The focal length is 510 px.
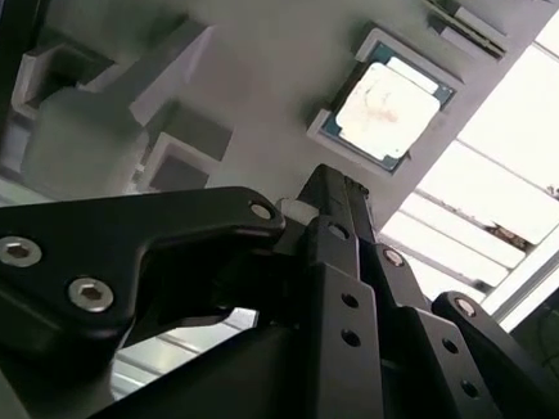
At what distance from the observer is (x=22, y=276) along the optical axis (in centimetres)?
7.1

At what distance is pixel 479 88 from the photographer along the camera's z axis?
10.37 inches

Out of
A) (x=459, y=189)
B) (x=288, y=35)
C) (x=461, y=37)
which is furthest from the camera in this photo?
(x=459, y=189)

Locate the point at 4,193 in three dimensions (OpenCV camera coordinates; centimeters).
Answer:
(-17.4, -1.0, 32.7)

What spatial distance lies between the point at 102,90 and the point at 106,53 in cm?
12.7

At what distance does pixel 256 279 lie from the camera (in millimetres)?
114

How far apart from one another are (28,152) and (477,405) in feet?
0.431

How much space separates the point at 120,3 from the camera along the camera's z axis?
25.7cm

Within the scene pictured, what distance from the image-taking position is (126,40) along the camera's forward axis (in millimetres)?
266

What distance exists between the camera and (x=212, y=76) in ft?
0.890

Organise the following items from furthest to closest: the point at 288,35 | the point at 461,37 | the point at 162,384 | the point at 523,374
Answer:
1. the point at 288,35
2. the point at 461,37
3. the point at 523,374
4. the point at 162,384

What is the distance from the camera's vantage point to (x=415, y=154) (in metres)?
0.285

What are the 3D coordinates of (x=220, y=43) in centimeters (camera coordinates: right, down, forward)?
(-3.0, -8.5, 26.2)

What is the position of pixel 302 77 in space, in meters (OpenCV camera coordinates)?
(0.012, -0.069, 0.268)

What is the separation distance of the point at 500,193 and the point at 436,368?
244mm

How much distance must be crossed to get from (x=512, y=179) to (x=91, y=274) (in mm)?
276

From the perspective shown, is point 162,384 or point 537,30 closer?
point 162,384

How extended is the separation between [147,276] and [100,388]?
26 millimetres

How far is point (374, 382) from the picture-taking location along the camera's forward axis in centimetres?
7.7

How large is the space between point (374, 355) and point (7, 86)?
261 millimetres

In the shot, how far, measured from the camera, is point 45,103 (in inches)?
5.58

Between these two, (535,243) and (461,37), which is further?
(535,243)

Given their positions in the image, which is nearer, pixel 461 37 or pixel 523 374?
pixel 523 374
